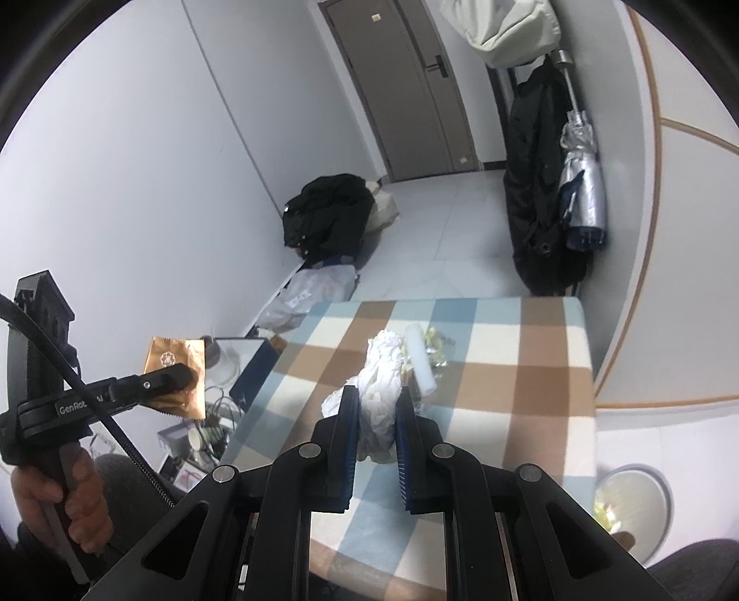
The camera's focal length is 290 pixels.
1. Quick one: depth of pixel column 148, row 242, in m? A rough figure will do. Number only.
0.78
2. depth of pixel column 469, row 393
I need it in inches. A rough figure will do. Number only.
12
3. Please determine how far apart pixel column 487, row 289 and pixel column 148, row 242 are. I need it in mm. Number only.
1319
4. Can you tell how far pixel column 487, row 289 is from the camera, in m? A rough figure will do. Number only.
1.04
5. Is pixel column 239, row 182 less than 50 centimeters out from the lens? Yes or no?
no
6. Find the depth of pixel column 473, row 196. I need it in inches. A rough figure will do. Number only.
67
